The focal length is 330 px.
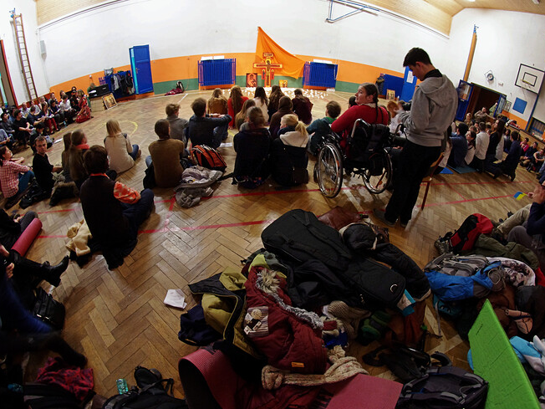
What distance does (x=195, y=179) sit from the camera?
4.46 metres

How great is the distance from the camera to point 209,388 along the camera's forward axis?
1.92 m

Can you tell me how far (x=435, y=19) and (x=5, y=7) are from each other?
436 inches

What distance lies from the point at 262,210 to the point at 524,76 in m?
7.42

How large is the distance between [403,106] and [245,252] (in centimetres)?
436

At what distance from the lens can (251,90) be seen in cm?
1024

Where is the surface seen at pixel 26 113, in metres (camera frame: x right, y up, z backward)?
(-5.07, 1.88, -6.88)

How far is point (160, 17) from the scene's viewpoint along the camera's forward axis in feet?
30.7

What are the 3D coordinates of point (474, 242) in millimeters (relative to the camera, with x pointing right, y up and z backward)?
(2050, -382, -3264)

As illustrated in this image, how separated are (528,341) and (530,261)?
0.88 metres

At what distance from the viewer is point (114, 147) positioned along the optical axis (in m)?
4.87

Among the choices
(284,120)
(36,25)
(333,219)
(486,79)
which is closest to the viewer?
(333,219)

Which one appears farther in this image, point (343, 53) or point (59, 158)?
point (343, 53)

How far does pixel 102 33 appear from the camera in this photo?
859 centimetres

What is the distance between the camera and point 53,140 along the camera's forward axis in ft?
22.2

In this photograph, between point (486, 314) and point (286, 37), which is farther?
point (286, 37)

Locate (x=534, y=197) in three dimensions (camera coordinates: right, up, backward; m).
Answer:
(2.49, 0.06, -3.04)

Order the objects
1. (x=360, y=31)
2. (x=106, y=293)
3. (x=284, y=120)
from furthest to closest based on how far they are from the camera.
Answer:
1. (x=360, y=31)
2. (x=284, y=120)
3. (x=106, y=293)

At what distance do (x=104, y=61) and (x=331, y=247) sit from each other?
8.97m

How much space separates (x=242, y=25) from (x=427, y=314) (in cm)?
1015

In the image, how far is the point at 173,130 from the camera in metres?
5.32

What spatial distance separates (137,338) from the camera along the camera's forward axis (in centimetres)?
254

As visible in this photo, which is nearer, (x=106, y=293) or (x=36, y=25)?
(x=106, y=293)
